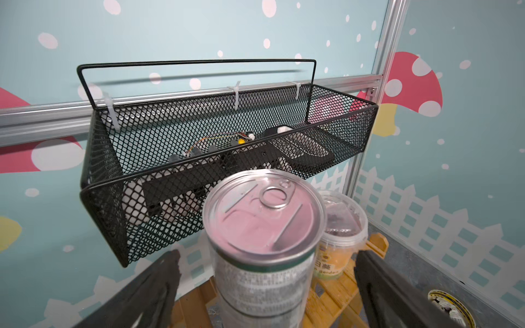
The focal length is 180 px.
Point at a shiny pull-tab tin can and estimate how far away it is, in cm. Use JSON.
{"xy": [263, 211], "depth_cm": 11.1}
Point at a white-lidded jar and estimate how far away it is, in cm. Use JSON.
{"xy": [345, 236], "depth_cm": 16.4}
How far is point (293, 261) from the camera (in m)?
0.086
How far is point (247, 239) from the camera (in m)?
0.094
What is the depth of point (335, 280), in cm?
19.4
